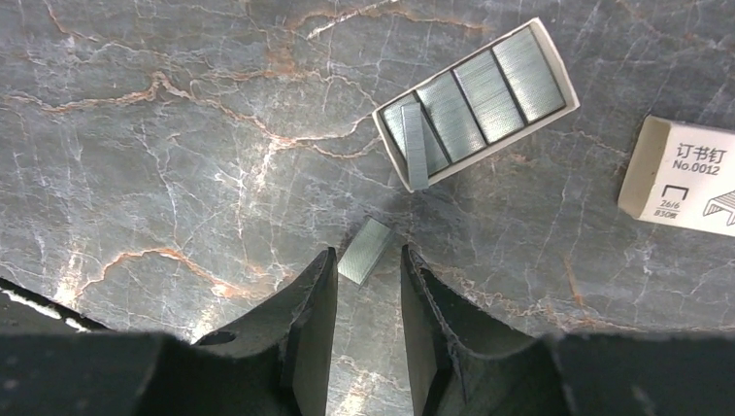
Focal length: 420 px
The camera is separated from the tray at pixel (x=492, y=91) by 13.1 cm.
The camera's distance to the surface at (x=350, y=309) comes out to 16.7 cm.
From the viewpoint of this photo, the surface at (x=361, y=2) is 13.5 cm away.
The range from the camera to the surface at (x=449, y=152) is 13.8 cm.
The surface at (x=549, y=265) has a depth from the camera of 15.2 cm.
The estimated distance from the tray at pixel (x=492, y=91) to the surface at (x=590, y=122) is 3.6 cm.
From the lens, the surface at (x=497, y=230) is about 15.1 cm away.
